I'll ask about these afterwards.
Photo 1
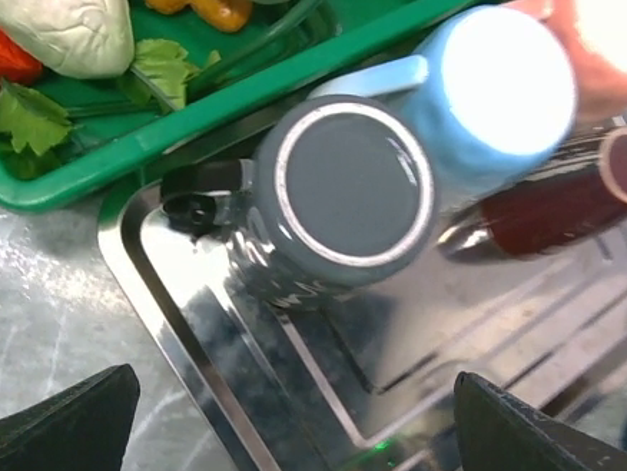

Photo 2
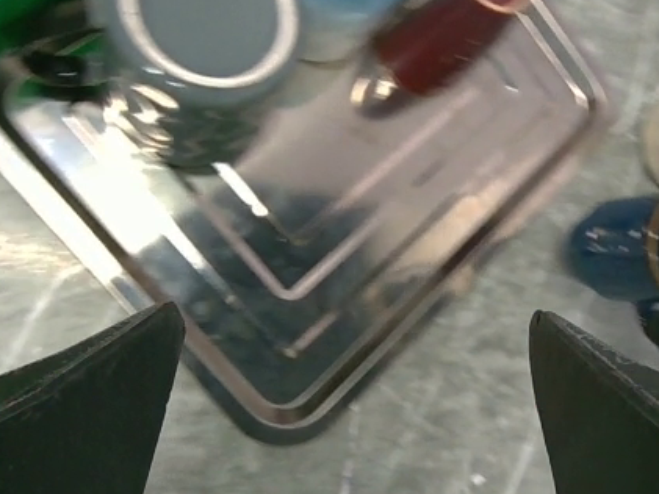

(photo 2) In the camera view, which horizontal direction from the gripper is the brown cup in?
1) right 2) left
1
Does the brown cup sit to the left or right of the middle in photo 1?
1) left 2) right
2
